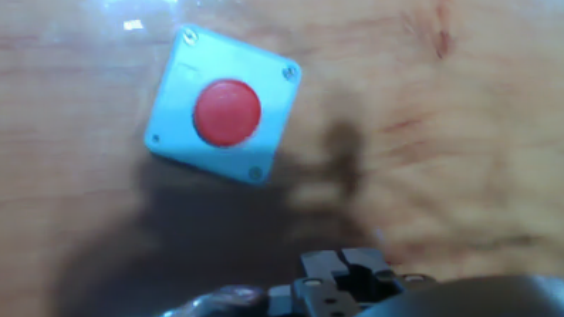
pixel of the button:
[226, 108]
